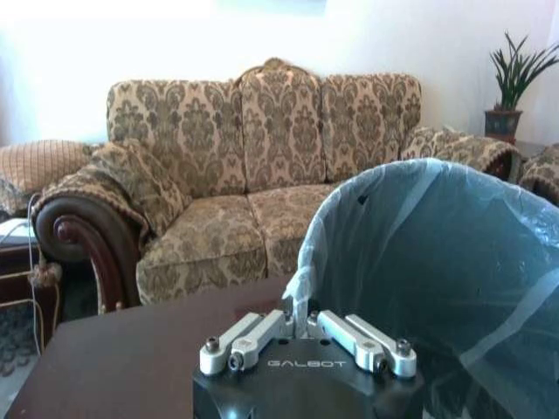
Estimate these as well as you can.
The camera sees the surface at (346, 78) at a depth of 6.3 ft.
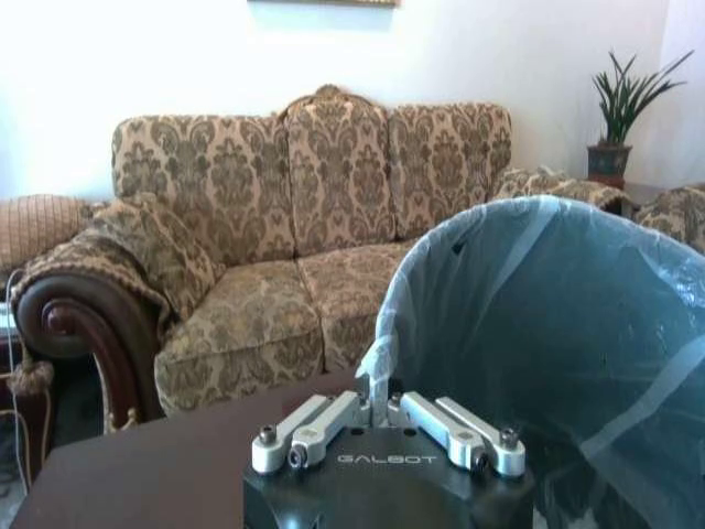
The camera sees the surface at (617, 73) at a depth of 8.3 ft.
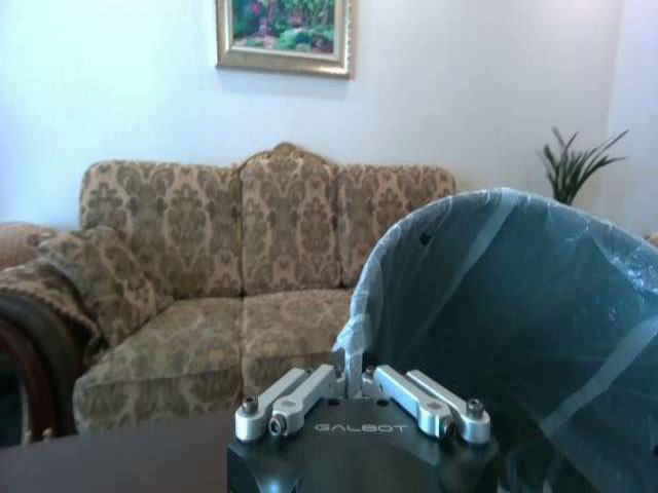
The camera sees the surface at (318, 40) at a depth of 6.8 ft.
